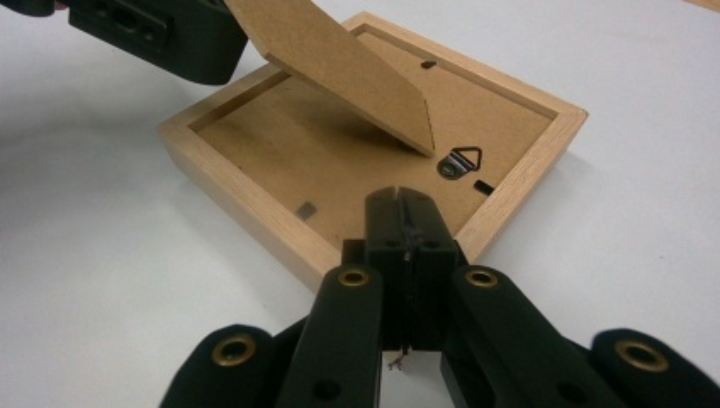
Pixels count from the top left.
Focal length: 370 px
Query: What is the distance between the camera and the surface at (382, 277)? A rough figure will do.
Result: 7 cm
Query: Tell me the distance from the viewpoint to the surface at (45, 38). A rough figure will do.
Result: 23 cm
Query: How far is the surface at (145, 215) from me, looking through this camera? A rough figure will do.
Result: 15 cm
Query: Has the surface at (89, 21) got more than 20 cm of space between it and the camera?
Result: no
